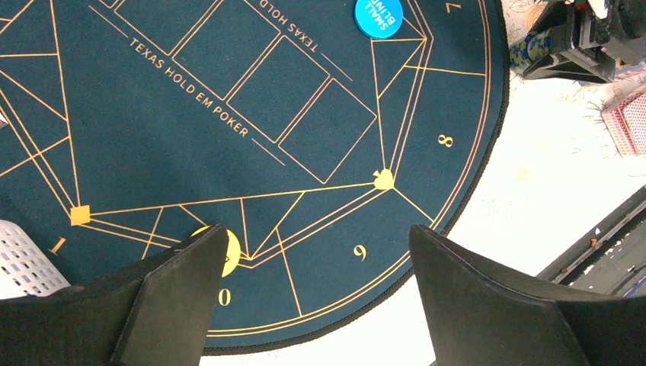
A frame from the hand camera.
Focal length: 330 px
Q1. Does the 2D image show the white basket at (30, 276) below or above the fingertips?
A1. below

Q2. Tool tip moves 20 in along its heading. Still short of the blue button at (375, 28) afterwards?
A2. no

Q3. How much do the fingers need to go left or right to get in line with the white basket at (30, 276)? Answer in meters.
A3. left by 0.21 m

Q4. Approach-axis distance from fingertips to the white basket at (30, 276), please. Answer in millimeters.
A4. 20 mm

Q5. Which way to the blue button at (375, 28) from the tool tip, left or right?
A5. right

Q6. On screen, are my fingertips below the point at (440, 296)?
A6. no

